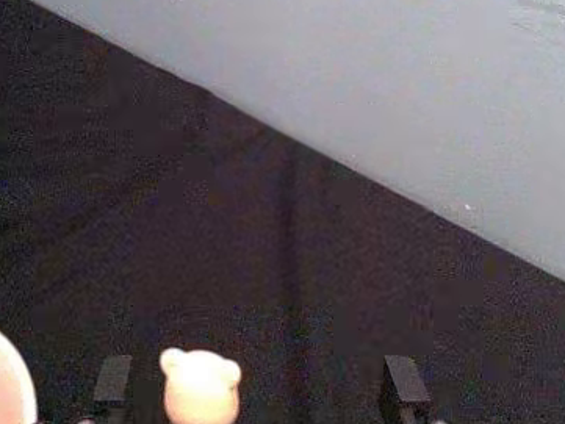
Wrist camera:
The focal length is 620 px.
> Quick one: depth of the spot at [64, 263]?
38.7 cm
> Distance of the spot at [482, 171] relative to the spot at [528, 212]?
3.8 cm
> Say how far the spot at [293, 252] is from the spot at [312, 413].
11.3 cm
> How far are the spot at [392, 66] and the spot at [423, 285] from each other?
14.8 cm
> Please tell me the depth of the spot at [312, 413] as seen from the camera.
32.7 cm
